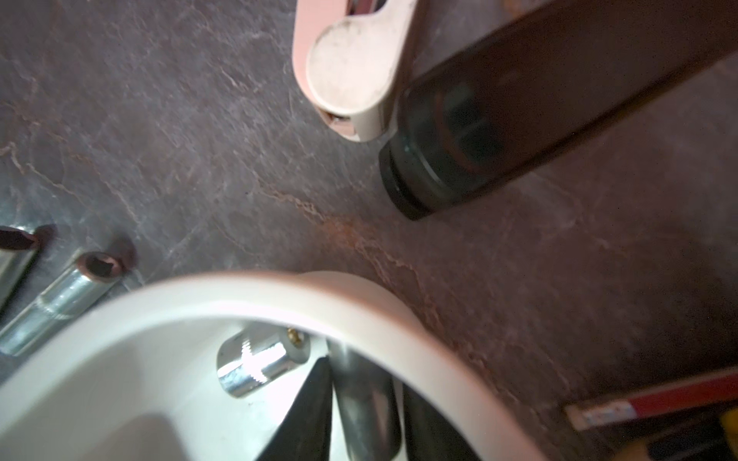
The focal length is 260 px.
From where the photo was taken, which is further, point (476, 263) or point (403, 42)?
point (476, 263)

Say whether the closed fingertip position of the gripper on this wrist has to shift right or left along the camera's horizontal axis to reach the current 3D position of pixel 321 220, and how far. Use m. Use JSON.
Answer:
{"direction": "left", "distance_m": 0.018}

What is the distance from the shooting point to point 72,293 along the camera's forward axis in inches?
4.12

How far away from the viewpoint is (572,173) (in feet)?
0.311

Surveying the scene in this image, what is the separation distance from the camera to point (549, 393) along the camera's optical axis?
0.095m

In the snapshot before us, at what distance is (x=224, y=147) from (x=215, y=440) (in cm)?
11.4

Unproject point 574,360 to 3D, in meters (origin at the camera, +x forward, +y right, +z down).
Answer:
(0.095, 0.077, 0.045)

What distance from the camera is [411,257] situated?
101 mm

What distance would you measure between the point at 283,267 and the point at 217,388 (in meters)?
0.055

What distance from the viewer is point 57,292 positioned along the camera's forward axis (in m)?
0.105

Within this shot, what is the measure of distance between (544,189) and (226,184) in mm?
125

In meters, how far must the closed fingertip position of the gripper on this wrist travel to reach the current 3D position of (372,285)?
0.030

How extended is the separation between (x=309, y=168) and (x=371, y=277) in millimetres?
48

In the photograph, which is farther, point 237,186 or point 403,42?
point 237,186

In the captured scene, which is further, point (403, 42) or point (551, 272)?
point (551, 272)

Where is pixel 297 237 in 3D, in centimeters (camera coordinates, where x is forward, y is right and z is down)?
(10.6, -2.7, 0.4)

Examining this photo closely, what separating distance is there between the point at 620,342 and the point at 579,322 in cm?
1.5

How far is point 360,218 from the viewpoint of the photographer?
10.3 centimetres

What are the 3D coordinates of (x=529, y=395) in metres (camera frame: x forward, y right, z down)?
(0.096, 0.062, 0.058)

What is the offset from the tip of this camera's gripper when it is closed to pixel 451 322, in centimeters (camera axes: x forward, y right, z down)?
(0.4, 3.3, -1.7)

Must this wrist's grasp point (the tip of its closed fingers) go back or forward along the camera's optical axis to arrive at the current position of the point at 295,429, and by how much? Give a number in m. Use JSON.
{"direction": "back", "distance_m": 0.032}

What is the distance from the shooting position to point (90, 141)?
4.50 inches

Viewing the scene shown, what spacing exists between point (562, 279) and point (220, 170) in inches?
5.51

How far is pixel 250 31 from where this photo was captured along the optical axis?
0.349 ft

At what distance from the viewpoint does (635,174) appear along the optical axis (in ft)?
0.304
